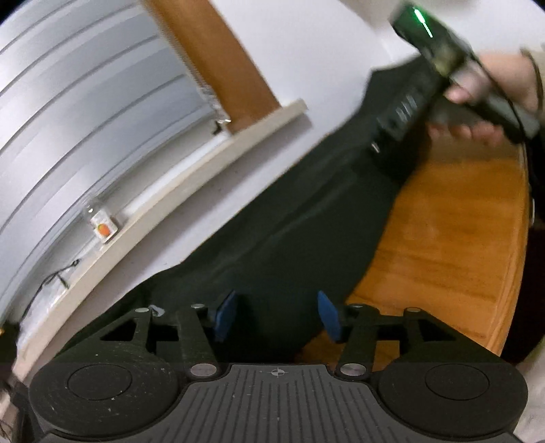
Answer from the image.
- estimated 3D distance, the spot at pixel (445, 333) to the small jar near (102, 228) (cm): 45
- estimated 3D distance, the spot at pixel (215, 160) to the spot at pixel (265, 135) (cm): 11
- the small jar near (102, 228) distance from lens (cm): 35
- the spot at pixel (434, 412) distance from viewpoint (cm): 4
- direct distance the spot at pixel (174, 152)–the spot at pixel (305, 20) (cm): 51
